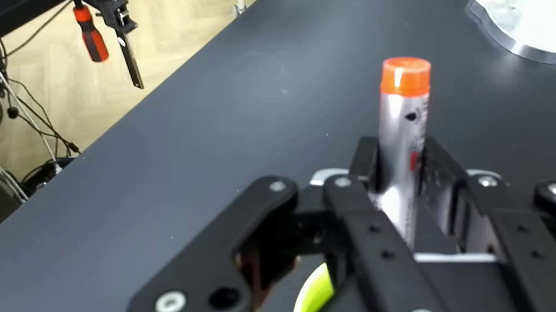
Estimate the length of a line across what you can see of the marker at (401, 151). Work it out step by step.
Real size ≈ 1.6 cm
Endpoints: (379, 149), (421, 154)
Size in the image = sqrt((421 - 379)^2 + (154 - 149)^2) = 42 px
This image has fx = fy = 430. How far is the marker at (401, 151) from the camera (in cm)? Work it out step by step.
Depth = focal length * real size / size in the image = 430 * 1.6 / 42 = 16.4 cm
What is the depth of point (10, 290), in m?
0.32
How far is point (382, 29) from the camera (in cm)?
55.7
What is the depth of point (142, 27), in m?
1.64
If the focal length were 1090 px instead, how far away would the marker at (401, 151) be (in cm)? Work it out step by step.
Depth = focal length * real size / size in the image = 1090 * 1.6 / 42 = 41.5 cm
